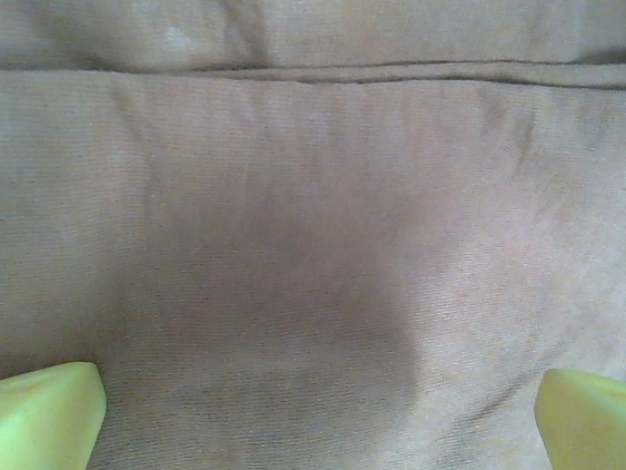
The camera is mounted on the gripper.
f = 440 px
nearer to lens (point (311,183) / point (556,391)): Point (556,391)
point (220,128) distance from lens: 106 millimetres
sensor-to-point (67,293) distance: 100 millimetres
measured depth of point (229,26): 102 millimetres
point (229,26)–point (67,293) distance: 73 millimetres
d(point (556,391), point (220,128)): 93 millimetres
